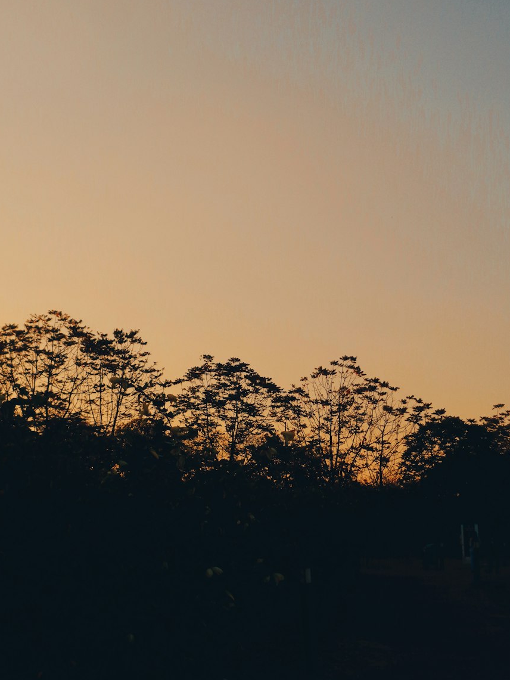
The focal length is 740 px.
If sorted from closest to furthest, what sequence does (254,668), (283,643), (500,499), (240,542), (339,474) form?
(240,542), (254,668), (283,643), (339,474), (500,499)

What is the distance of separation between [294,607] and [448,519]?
41.7 meters

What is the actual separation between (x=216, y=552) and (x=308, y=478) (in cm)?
1079

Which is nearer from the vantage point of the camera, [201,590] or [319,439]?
[201,590]

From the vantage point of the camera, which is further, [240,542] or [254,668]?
[254,668]

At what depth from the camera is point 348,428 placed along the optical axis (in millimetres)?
35519

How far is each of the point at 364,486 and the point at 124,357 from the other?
13073mm

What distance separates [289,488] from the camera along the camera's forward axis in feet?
47.7

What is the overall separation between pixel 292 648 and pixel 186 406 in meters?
18.4

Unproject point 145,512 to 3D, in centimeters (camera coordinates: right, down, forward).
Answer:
(-85, 134, 570)

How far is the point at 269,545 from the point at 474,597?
18011 millimetres

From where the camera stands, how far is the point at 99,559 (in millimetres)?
5290

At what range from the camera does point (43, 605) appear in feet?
16.1

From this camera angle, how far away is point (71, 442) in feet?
20.8

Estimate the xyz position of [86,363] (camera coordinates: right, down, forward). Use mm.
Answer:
(-6712, 966, 29401)

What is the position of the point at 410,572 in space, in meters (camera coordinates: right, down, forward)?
(8.01, 12.01, 38.25)

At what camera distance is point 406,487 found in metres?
56.7

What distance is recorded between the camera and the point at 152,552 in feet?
18.4

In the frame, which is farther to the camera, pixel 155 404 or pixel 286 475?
pixel 286 475

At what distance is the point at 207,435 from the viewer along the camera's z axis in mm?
29770

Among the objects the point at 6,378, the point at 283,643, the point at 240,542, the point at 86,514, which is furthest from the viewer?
the point at 6,378

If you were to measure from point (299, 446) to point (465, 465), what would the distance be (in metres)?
39.1

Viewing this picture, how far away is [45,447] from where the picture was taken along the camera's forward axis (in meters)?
5.57
